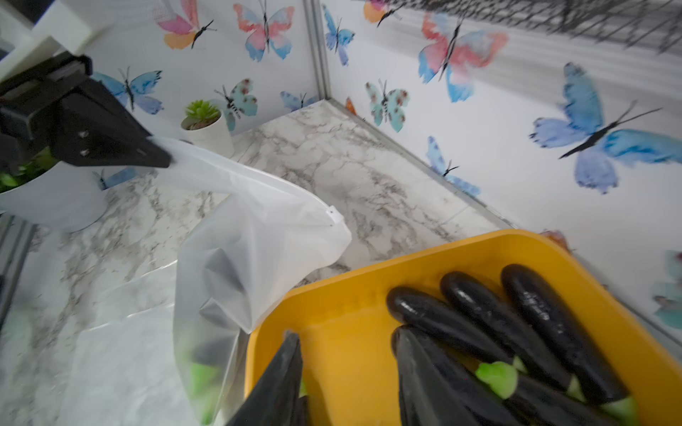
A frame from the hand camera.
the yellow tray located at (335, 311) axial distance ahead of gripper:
15.2 centimetres.
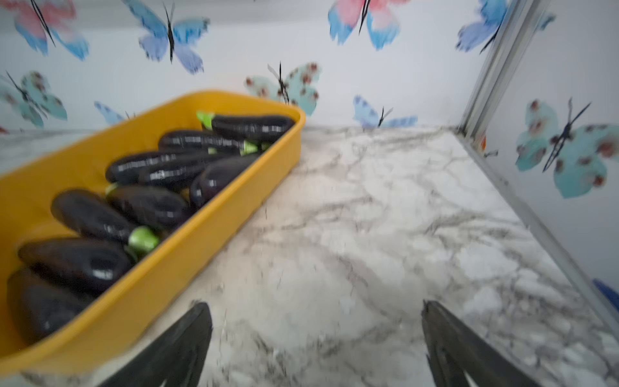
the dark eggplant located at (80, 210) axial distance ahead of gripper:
13.8 centimetres.
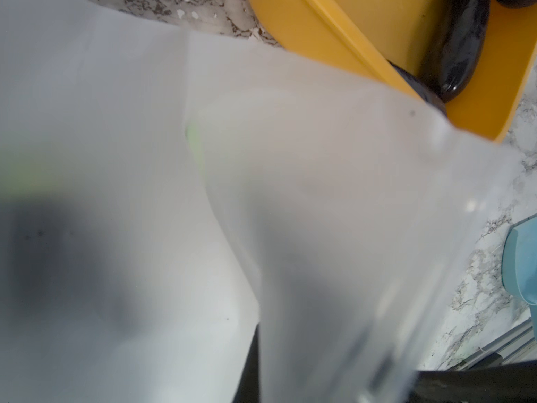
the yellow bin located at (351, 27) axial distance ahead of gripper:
8.6 centimetres.
